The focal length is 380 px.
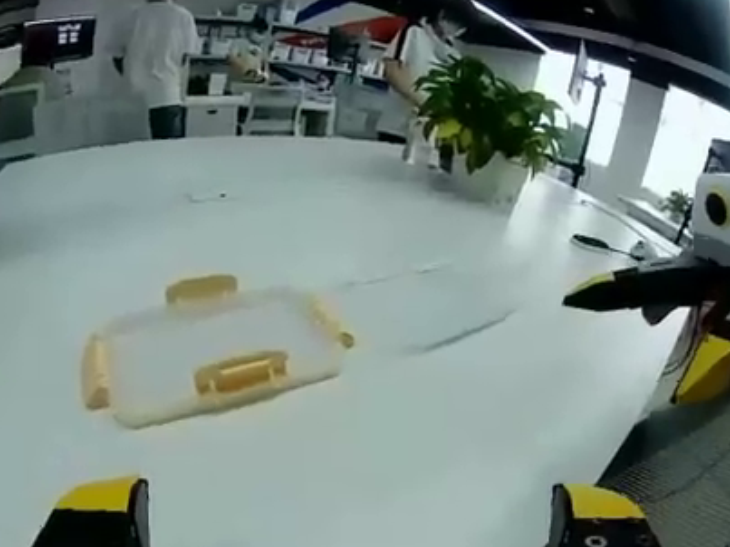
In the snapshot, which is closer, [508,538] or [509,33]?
[508,538]

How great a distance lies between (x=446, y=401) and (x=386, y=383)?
0.153 ft

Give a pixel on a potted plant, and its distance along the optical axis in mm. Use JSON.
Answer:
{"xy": [488, 118], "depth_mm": 745}

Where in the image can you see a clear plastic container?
[212,350]

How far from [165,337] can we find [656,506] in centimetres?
39.3

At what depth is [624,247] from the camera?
2.869 feet

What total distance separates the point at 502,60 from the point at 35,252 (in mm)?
7304

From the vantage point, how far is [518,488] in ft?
0.672

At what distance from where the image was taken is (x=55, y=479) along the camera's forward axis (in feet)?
0.453

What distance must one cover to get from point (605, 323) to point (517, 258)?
0.178m

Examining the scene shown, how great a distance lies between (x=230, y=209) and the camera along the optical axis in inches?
20.65

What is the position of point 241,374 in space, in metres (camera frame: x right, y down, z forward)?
(-0.074, 0.059, 0.215)

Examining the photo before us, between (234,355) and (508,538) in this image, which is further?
(234,355)

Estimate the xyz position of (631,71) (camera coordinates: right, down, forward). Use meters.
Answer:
(4.010, -3.165, 4.160)

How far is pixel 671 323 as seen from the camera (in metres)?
0.506

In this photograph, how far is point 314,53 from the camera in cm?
516.6

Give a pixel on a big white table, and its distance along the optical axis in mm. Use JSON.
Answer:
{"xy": [381, 459], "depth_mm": 212}

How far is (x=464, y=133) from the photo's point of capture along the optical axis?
0.744 metres

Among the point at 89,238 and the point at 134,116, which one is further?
the point at 134,116

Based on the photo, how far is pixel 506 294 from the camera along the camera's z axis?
0.445 meters
